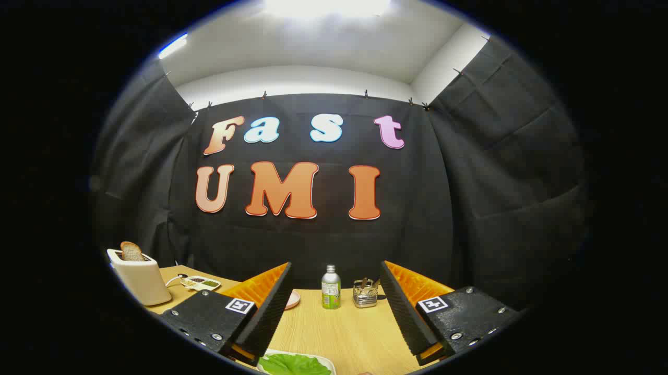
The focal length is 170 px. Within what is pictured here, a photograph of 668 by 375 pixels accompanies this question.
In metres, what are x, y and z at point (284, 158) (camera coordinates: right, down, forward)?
(-0.298, -0.223, 0.881)

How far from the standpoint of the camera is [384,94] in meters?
1.642

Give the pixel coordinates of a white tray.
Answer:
(324,361)

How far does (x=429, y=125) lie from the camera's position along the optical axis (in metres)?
1.027

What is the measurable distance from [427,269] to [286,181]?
91.5cm

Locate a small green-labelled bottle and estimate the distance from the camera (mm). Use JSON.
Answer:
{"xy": [331, 287], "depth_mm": 430}

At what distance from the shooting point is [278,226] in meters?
0.778

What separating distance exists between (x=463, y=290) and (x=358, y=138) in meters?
1.001

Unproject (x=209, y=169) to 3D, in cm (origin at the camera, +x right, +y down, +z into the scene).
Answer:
(-82.0, -18.4, 84.9)

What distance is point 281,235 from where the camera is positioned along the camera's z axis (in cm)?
76.6

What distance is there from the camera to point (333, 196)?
2.743ft

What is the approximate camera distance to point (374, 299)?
432 mm

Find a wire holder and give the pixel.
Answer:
[365,293]

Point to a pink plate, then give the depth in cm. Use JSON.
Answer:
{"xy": [293, 300], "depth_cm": 46.7}

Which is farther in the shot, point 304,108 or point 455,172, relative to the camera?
point 304,108

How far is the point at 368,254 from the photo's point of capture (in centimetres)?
76.6

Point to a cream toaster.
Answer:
[139,278]

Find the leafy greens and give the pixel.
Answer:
(295, 364)

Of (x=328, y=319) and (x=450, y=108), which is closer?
(x=328, y=319)

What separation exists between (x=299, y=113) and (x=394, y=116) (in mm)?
660

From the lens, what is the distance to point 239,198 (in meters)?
0.808

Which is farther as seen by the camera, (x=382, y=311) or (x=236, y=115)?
(x=236, y=115)

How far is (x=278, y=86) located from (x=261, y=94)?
23.0 centimetres
